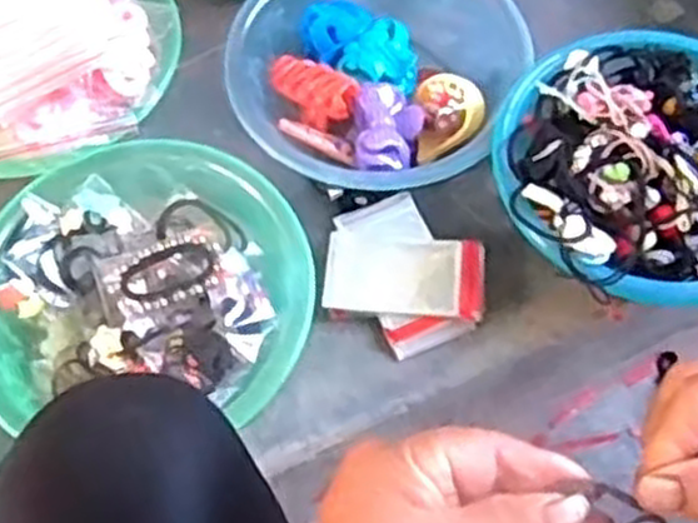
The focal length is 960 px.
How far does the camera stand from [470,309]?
0.714m

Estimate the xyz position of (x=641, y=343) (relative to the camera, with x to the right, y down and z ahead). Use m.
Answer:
(0.266, 0.072, 0.896)

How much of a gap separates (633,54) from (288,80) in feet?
0.910

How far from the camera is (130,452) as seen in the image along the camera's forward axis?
0.461 metres

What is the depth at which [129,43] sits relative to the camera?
0.728m

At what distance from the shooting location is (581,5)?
868mm

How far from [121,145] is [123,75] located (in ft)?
0.182

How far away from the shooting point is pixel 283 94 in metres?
0.787

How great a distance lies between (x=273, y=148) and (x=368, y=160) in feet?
0.251

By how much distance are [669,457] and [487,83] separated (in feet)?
1.643

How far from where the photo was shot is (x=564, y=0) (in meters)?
0.875

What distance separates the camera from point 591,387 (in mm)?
885

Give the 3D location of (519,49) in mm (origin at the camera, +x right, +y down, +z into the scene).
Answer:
(138, -173, 767)

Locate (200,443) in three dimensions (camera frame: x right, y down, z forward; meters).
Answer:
(-0.071, 0.085, 0.470)

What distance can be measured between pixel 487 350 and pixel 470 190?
0.127 meters

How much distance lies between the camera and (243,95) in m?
0.747

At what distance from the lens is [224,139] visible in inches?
31.51

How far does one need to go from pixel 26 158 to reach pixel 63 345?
0.464 ft
